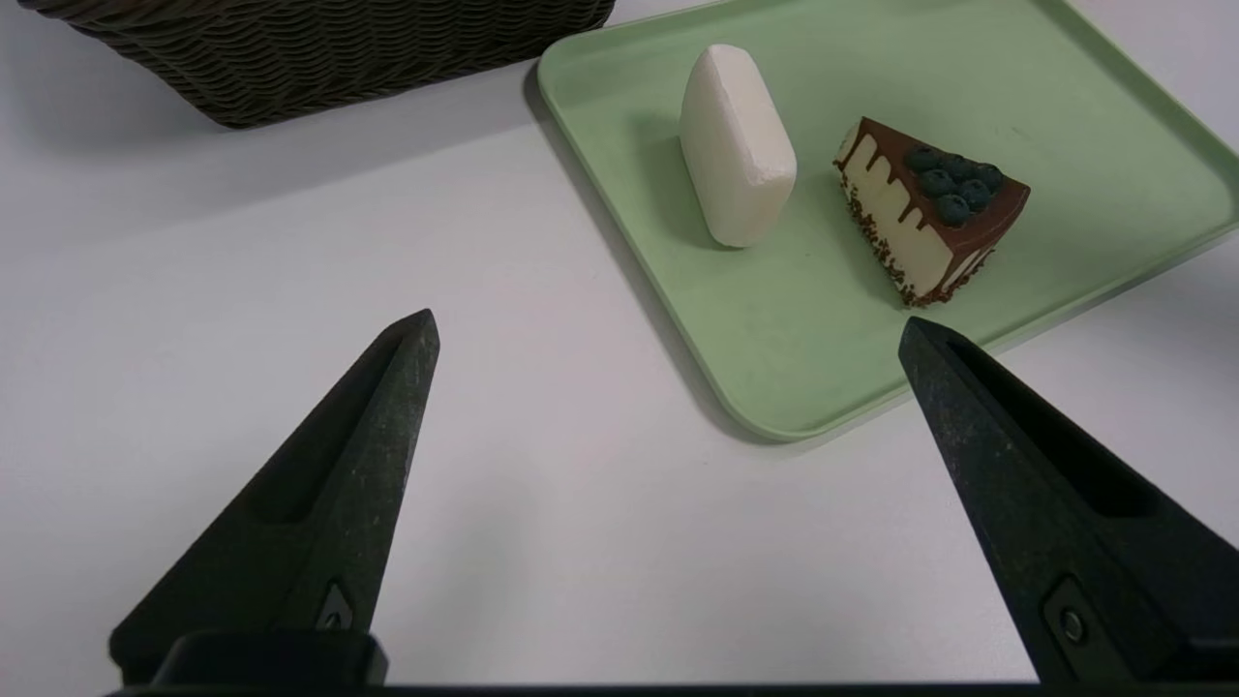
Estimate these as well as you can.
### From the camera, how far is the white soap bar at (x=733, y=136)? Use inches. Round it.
Approximately 11 in.

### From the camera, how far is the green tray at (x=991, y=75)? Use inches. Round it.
Approximately 16 in.

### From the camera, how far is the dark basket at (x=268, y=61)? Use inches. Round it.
Approximately 11 in.

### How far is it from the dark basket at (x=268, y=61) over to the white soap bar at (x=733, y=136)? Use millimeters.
218 mm

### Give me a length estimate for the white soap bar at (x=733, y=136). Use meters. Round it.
Around 0.09 m long.

